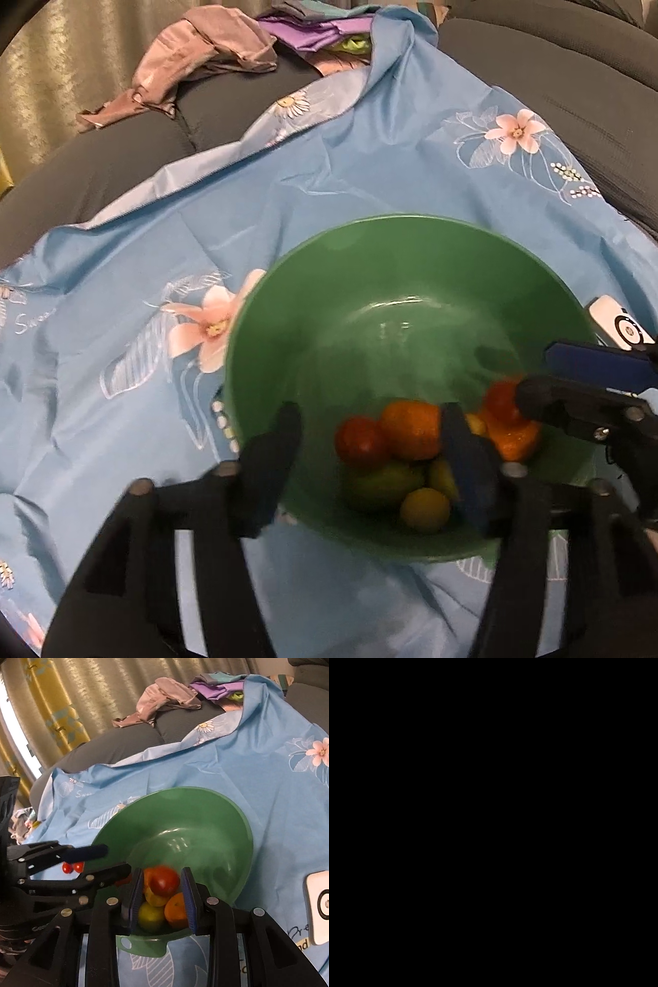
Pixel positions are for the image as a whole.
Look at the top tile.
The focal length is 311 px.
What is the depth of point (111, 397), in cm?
18.7
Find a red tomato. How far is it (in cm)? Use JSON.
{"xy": [361, 441], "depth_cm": 15.3}
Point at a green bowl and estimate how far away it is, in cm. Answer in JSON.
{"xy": [409, 223], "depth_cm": 21.1}
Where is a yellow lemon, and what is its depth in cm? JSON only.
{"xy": [425, 509], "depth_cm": 13.6}
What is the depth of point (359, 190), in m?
0.382
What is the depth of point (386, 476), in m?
0.153
